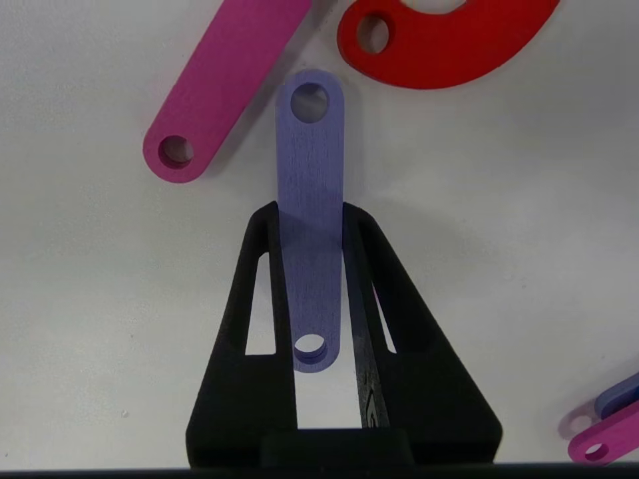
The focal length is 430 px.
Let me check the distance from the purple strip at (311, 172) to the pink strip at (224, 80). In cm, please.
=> 3.2 centimetres
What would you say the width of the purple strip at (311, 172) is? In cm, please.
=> 1.7 centimetres
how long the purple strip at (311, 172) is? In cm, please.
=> 8.6 centimetres
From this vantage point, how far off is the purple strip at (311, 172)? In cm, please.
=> 11.2 centimetres
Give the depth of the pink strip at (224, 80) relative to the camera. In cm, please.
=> 11.0 centimetres
